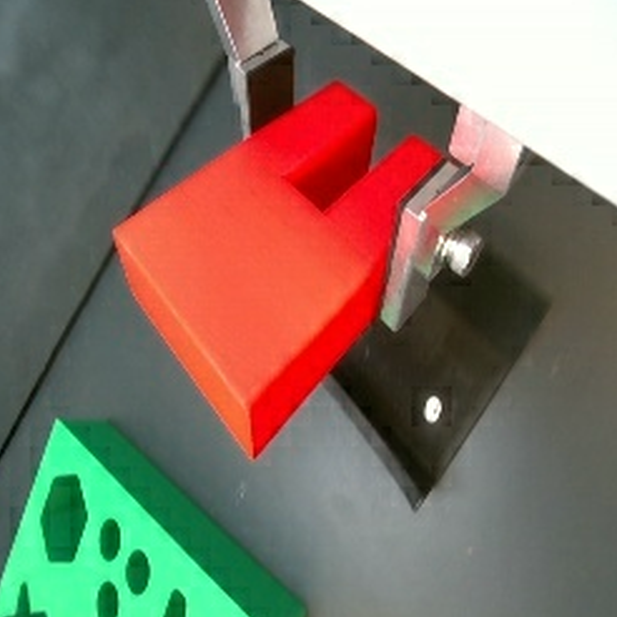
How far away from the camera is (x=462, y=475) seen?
246 millimetres

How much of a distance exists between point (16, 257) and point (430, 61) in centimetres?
42.4

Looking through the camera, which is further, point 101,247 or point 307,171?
point 101,247

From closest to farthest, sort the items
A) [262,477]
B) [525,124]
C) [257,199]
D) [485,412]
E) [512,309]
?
[525,124], [257,199], [512,309], [485,412], [262,477]

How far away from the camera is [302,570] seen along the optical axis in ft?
0.900

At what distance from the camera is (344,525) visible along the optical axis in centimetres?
26.8

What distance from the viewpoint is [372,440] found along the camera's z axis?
21.3 cm

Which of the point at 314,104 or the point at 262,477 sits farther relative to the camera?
the point at 262,477

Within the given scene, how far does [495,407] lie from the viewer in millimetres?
245

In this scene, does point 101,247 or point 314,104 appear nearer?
point 314,104

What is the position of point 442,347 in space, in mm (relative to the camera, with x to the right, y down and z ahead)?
(87, 19, 256)

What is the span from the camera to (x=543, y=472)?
230 mm

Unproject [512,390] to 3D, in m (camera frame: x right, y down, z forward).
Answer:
(0.126, 0.038, 0.243)

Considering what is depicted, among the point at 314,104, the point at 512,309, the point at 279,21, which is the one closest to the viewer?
the point at 314,104

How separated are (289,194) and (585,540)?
0.219 meters

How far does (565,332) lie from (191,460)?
0.279 m

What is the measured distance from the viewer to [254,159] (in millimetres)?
142

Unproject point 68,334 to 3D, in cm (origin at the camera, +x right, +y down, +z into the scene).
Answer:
(-25.1, 2.1, 40.6)

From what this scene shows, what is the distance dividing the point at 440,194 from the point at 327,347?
1.82 inches

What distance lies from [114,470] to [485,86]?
0.318 meters

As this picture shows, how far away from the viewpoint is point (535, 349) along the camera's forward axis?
242 mm

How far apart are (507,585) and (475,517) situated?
31 millimetres

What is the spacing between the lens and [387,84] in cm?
31.0
